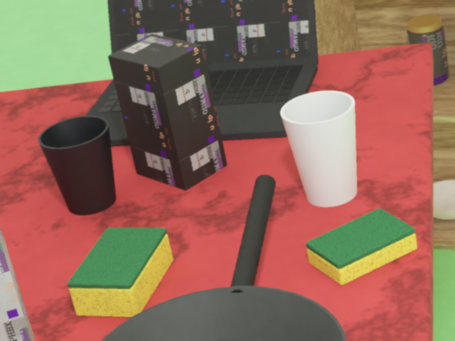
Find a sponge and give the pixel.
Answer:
(121, 272)

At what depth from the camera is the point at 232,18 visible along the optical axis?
1.76 metres

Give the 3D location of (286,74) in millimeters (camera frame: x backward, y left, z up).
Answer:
(-1714, -80, 130)

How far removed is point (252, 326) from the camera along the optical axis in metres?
1.20

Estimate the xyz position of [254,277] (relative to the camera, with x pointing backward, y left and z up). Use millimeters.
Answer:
(-1223, -26, -103)

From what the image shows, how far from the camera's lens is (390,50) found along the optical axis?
68.92 inches

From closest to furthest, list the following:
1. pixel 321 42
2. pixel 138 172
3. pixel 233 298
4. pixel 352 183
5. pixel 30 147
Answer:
1. pixel 233 298
2. pixel 352 183
3. pixel 138 172
4. pixel 30 147
5. pixel 321 42

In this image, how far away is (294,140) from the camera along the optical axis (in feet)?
4.48

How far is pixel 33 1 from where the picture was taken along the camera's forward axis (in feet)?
16.30

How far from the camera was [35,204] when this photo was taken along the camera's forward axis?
153.6 cm

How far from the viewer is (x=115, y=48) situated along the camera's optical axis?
181.5 centimetres

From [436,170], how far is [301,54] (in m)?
1.37

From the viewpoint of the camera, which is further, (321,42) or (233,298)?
(321,42)

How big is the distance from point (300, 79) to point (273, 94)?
54mm

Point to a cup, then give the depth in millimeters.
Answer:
(323,145), 1353 millimeters

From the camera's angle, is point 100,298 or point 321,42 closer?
point 100,298

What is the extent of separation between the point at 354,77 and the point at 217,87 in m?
0.18

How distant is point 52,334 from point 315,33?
0.65 meters

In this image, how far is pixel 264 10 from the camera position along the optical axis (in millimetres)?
1744
